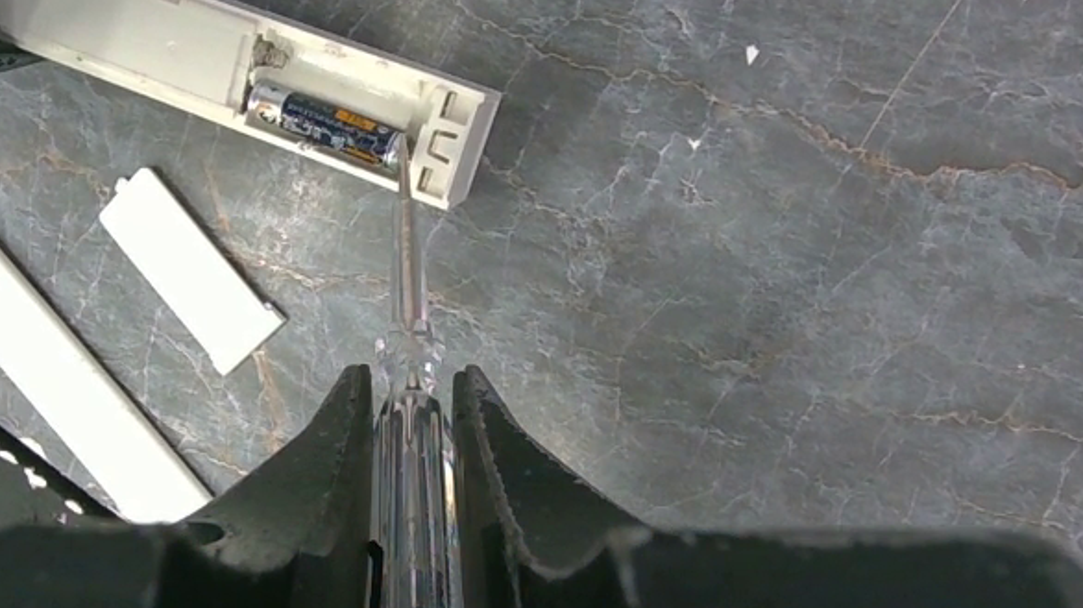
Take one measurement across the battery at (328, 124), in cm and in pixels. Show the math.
Real size ≈ 4.2 cm
Edges: (247, 94), (400, 152)
Apparent size = √((400 - 247)² + (152 - 94)²) = 164 px
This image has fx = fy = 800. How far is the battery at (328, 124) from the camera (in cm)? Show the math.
Depth = focal length · real size / apparent size = 800 · 4.2 / 164 = 20.5 cm
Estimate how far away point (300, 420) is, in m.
0.237
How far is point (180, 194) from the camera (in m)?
0.234
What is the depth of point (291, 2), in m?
0.215
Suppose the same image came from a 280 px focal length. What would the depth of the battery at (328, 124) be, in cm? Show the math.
Depth = focal length · real size / apparent size = 280 · 4.2 / 164 = 7.2 cm
